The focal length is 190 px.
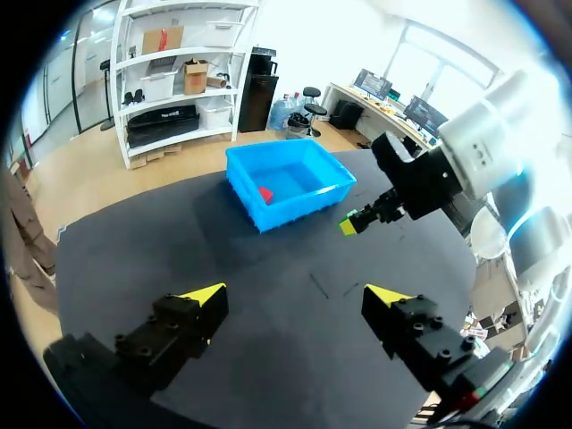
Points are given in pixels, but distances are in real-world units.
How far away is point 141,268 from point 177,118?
163.6 cm

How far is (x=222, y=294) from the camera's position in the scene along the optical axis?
10.1 centimetres

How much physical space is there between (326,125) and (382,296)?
9.942 feet

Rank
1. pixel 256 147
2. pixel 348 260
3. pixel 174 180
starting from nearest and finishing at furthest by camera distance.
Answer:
pixel 348 260 → pixel 256 147 → pixel 174 180

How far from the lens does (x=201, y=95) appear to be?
3.697ft

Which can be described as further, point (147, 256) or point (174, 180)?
point (174, 180)

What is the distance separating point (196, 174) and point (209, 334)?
1508 mm

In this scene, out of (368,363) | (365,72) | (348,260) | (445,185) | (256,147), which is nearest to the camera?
(445,185)

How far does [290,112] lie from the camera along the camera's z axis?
1.959m

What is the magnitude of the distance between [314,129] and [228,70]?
4.547 feet

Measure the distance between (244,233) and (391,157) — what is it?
250mm

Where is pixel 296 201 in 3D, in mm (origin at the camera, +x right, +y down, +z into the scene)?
(3, -27, 295)

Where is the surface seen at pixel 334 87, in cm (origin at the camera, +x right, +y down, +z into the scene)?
(56.7, -185.7, 214.4)

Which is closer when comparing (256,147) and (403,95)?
(256,147)

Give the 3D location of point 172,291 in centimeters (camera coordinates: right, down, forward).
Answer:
(-17.5, 10.5, 21.3)

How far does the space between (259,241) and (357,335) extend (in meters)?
0.226

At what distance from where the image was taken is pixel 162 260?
235 mm

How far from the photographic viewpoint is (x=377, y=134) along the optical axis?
2583 millimetres

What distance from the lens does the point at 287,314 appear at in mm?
244

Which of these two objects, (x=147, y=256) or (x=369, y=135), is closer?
(x=147, y=256)

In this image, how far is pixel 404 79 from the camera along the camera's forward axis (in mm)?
2249

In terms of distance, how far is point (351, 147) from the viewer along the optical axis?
7.885 feet

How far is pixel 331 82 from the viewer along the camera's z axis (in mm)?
2138
